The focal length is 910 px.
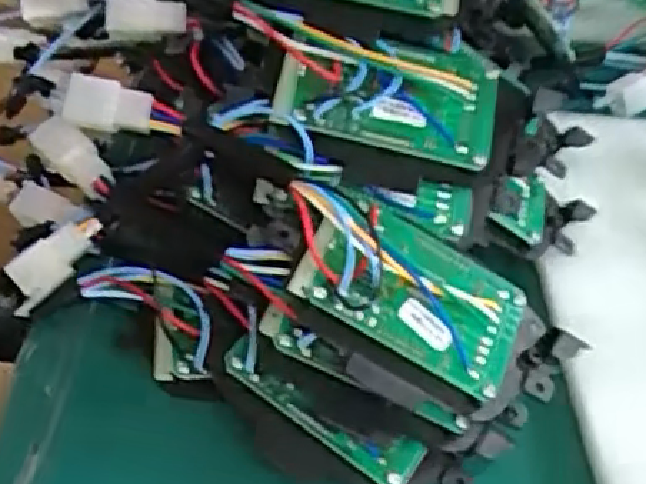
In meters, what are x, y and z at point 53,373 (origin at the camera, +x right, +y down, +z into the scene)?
(-0.101, 0.049, 0.346)

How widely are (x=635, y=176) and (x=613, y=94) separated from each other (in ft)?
0.228

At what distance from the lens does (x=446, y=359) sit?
12.34 inches

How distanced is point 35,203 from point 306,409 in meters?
0.149

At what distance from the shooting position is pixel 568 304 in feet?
1.206

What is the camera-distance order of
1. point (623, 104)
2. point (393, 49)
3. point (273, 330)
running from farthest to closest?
point (623, 104), point (393, 49), point (273, 330)

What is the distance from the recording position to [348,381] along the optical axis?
31.6 centimetres

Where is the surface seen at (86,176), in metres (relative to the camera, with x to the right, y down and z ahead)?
(-0.090, -0.025, 0.352)

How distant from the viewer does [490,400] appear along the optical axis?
31.8cm

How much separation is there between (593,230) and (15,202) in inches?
9.97

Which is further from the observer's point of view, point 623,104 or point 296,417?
point 623,104

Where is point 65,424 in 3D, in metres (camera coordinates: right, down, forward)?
(-0.094, 0.067, 0.337)

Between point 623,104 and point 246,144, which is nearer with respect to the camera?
point 246,144

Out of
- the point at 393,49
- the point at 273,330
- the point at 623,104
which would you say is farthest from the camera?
the point at 623,104

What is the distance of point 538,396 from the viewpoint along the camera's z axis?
332 mm

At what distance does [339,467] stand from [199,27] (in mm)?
185

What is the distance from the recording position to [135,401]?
341mm

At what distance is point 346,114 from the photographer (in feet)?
1.116

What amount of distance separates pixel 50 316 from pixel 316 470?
12.0cm

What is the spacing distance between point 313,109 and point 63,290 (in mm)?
121

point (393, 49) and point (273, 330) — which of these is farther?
point (393, 49)

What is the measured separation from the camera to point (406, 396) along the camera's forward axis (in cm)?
31.4

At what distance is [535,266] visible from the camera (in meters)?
0.385
